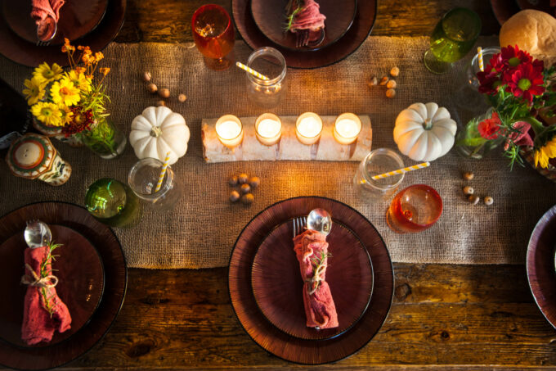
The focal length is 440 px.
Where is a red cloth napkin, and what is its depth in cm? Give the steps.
Pixel: (322, 293)
Opposite edges: (307, 230), (323, 328)
Span in pixels = sqrt((323 - 307)**2 + (328 - 230)**2) = 99 px
True span ~ 16.2 cm
Depth = focal length * true span / span in pixels = 440 * 16.2 / 99 = 72.0 cm
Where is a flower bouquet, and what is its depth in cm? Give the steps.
Pixel: (74, 101)
Opposite edges: (46, 62), (109, 157)
Span in pixels = sqrt((109 - 46)**2 + (157 - 62)**2) = 114 px
True span ~ 18.0 cm
Depth = focal length * true span / span in pixels = 440 * 18.0 / 114 = 69.5 cm
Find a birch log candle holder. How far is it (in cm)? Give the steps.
Pixel: (284, 142)
Opposite edges: (203, 143), (371, 142)
Span in pixels = sqrt((371 - 203)**2 + (143 - 142)**2) = 168 px
True span ~ 32.0 cm
Depth = focal length * true span / span in pixels = 440 * 32.0 / 168 = 83.8 cm
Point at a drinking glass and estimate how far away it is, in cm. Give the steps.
Pixel: (452, 39)
Opposite edges: (430, 70), (472, 11)
Span in pixels = sqrt((472 - 430)**2 + (70 - 11)**2) = 72 px
True span ~ 13.9 cm
Depth = focal length * true span / span in pixels = 440 * 13.9 / 72 = 84.9 cm
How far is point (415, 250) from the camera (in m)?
0.827
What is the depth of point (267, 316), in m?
0.734
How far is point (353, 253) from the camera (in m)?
0.755
